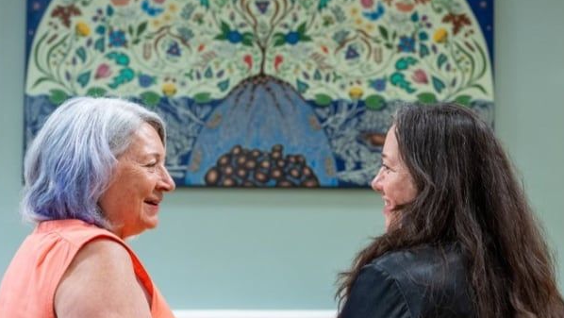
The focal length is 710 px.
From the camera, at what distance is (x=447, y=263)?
1119 mm

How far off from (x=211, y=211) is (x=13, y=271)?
3.97 feet

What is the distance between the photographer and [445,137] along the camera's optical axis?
1.19 m

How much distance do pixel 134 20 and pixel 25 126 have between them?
1.63 feet

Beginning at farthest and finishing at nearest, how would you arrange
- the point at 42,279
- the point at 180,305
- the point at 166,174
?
the point at 180,305 > the point at 166,174 > the point at 42,279

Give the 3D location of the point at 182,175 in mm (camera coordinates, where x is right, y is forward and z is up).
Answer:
(-326, 2334, -56)

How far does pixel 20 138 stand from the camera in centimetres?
235

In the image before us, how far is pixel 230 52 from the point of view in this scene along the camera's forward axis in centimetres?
237

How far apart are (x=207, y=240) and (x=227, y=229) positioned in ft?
0.25

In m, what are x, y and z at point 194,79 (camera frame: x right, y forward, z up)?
(-0.29, 2.36, 0.26)

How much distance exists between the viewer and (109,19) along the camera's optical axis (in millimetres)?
2368

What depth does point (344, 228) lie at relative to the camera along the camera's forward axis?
2389 millimetres

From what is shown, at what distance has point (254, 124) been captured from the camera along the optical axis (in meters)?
2.36

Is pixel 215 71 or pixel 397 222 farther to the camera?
pixel 215 71

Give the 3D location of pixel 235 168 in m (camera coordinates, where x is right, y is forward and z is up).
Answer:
(-0.15, 2.35, -0.03)

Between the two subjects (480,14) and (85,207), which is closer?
(85,207)

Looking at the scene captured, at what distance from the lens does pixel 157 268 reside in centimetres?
236

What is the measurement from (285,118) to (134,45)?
22.0 inches

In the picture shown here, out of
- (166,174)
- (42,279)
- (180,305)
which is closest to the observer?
(42,279)

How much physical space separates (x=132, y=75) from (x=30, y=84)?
1.08 feet

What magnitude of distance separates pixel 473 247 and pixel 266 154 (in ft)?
4.19

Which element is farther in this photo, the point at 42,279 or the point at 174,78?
the point at 174,78

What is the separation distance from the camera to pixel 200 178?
2338mm
